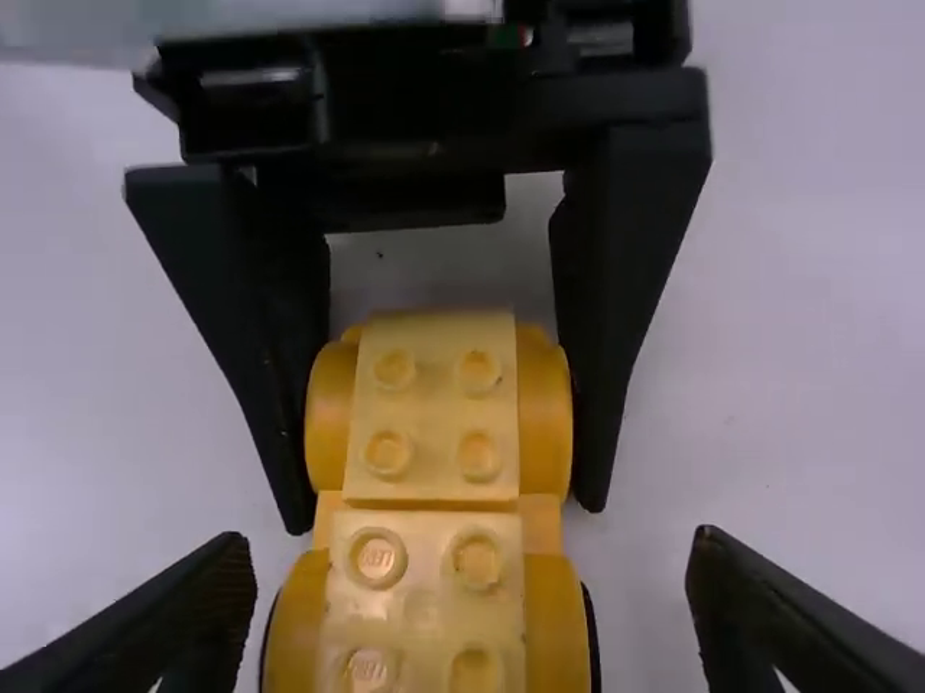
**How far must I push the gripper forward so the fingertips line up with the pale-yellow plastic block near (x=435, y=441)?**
1.6 cm

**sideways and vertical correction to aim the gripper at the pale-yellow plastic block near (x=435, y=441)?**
left: 0.6 cm and up: 1.3 cm

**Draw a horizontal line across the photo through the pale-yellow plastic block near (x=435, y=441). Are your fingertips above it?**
no

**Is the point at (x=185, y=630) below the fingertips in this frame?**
yes

